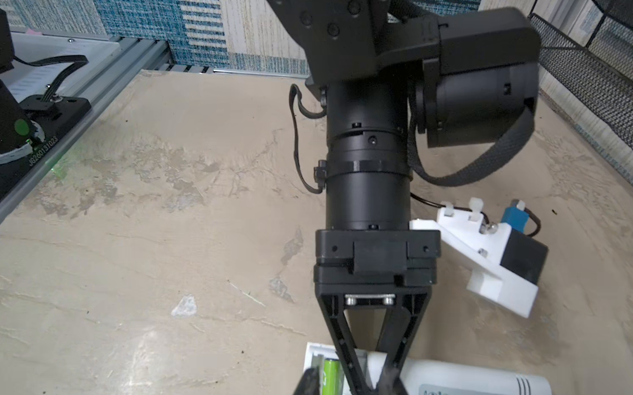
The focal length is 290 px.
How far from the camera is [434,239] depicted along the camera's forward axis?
0.139m

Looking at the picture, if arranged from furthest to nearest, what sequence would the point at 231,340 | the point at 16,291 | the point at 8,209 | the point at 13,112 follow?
the point at 13,112 > the point at 8,209 > the point at 16,291 > the point at 231,340

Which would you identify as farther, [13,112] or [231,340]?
[13,112]

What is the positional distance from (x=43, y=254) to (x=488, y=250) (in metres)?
0.323

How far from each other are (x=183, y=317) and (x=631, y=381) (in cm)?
33.1

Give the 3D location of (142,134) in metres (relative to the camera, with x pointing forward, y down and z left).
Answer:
(0.336, -0.064, 0.187)

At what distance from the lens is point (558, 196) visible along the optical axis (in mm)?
297

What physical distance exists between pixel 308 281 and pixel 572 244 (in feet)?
0.865

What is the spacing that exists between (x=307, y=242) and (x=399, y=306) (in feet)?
0.392

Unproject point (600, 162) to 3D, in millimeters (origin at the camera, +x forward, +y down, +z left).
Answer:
(338, -44, -376)

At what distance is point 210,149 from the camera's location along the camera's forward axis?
325mm

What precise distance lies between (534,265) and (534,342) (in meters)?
0.090

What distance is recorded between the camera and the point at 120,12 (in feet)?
1.667

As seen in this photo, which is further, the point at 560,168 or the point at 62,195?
the point at 560,168

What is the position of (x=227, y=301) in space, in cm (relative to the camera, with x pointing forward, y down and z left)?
(22.4, 7.3, 6.5)

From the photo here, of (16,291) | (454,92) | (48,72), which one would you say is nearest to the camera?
(454,92)

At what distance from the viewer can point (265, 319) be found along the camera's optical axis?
215 millimetres

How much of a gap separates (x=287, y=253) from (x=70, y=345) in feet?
0.490

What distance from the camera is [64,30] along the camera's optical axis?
0.531m

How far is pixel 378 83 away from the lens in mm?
157

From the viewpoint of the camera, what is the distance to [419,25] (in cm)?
14.0

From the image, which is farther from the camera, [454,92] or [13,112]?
[13,112]

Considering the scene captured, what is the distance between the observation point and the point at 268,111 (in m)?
0.370
